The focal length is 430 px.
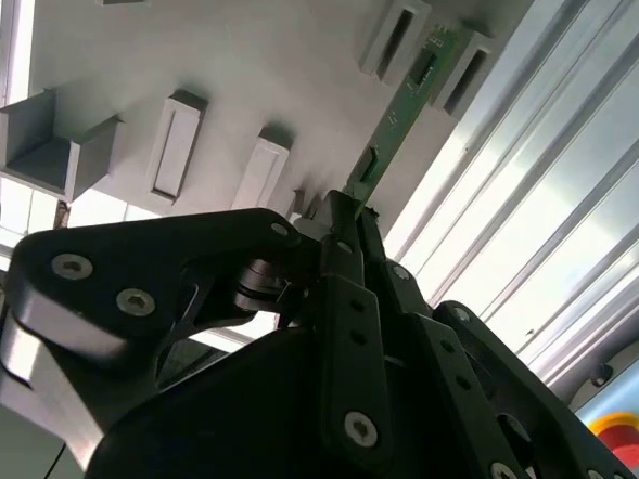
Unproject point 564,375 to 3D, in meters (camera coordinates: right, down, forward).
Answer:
(0.184, 0.103, 0.320)

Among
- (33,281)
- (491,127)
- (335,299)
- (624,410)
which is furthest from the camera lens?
(624,410)

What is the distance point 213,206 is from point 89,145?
2.79 inches

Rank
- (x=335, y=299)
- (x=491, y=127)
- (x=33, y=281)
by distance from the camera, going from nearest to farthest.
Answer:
1. (x=33, y=281)
2. (x=335, y=299)
3. (x=491, y=127)

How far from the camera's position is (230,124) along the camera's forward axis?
22.3 centimetres

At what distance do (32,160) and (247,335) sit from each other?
6.79 inches

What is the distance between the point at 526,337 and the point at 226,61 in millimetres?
266

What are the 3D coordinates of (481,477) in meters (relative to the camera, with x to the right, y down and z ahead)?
(0.024, 0.035, 0.062)

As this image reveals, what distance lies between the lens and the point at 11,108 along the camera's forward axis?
19.2 cm

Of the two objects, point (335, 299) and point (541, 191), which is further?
point (541, 191)

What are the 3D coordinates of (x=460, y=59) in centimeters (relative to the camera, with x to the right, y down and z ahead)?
(6.0, -7.7, 18.3)

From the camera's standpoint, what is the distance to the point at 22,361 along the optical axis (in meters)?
0.072

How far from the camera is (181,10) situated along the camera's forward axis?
0.196 m

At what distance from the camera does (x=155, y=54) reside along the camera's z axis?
0.207m

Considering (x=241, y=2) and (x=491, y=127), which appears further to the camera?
(x=491, y=127)

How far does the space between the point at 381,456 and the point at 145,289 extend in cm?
4.7

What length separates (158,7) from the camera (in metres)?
0.196

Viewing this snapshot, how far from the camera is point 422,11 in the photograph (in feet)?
0.568

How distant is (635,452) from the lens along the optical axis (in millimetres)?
270

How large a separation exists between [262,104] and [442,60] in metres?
0.105

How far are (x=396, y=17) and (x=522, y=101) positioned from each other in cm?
8.7

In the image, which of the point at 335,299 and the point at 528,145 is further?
the point at 528,145

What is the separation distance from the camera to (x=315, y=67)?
20.8 cm
